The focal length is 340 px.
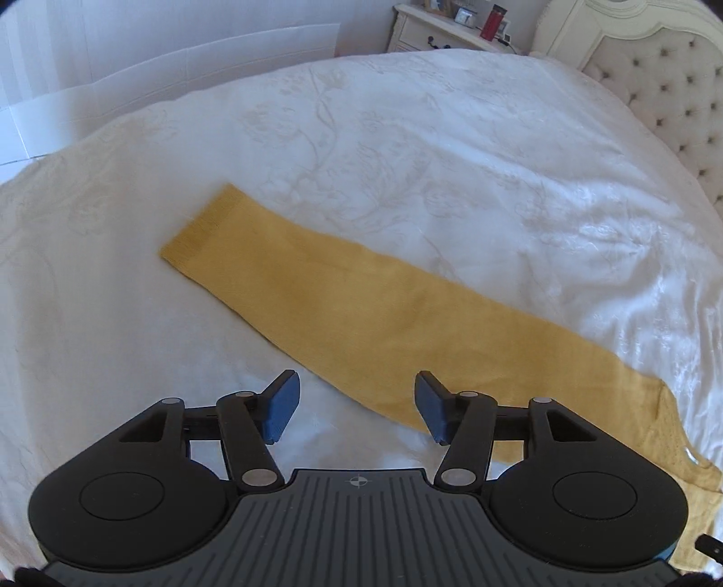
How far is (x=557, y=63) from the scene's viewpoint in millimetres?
824

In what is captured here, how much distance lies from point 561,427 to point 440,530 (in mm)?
56

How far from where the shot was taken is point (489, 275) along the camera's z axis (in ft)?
0.92

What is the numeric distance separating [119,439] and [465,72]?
2.133ft

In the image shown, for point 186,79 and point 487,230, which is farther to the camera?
point 186,79

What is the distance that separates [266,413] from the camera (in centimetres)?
10.2

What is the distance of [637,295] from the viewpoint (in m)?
0.34

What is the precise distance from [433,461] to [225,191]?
24.1 centimetres

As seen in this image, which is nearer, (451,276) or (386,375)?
(386,375)

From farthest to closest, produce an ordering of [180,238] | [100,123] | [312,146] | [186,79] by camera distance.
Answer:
1. [186,79]
2. [100,123]
3. [312,146]
4. [180,238]

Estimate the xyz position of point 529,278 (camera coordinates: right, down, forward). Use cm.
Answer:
(16.7, -2.2, 29.7)

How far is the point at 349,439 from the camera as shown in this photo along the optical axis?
0.19 metres

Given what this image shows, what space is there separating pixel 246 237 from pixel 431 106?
0.30m

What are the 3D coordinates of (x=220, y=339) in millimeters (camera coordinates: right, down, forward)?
(-78, 22, 178)

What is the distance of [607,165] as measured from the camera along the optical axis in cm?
51.2

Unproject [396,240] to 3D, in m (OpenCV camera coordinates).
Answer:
(0.031, -0.049, 0.266)

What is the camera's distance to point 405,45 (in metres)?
1.25

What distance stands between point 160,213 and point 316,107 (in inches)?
7.49

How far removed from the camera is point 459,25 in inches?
42.50

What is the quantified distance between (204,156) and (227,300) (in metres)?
0.13

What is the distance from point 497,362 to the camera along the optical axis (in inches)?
9.52

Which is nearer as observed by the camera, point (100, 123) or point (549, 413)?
point (549, 413)

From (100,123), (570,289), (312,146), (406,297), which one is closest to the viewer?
(406,297)
